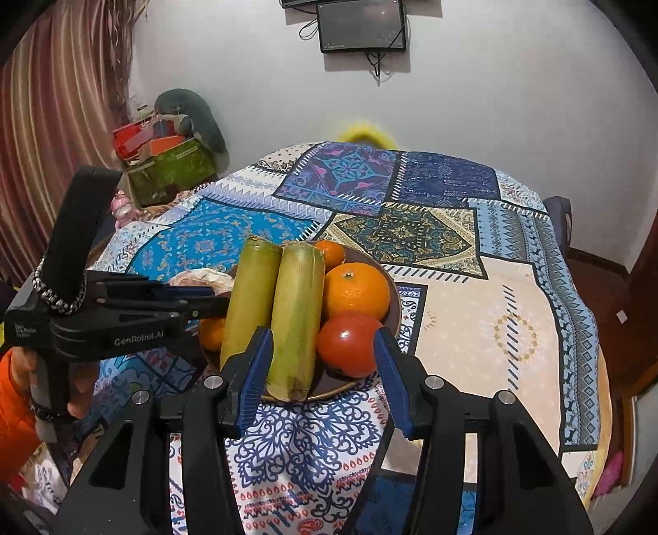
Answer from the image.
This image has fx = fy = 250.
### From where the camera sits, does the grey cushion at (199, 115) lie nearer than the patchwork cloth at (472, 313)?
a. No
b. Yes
a.

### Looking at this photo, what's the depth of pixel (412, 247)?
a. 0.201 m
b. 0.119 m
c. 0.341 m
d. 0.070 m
c.

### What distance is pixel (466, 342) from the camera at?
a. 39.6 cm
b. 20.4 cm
b.

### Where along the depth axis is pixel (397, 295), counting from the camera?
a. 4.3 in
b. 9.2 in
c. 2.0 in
b.

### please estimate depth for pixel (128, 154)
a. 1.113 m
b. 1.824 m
a.

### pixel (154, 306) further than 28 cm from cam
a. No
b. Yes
a.

